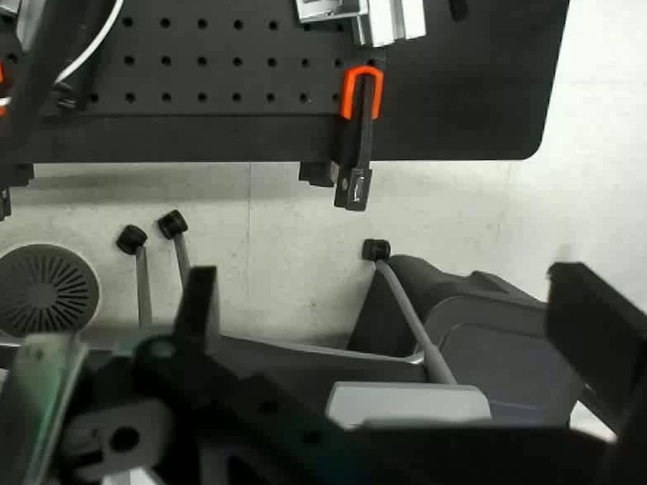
* **d(the surface at (66, 423), the surface at (255, 25)) (centimetres):** 37.7
* **the surface at (66, 423) z distance from camera (centimetres):** 9.4
* **the surface at (255, 25) depth (centimetres):** 42.4
* **the surface at (287, 309) range from camera (centimetres):** 145.1
* **which farther the surface at (330, 425) or the surface at (61, 266):** surface at (61, 266)
* **the surface at (230, 112) z distance from camera (centimetres):** 44.3
* **the surface at (405, 183) observed depth (centimetres):** 142.2
* **Distance (the surface at (405, 183), the surface at (61, 266)) (centimetres):** 77.7
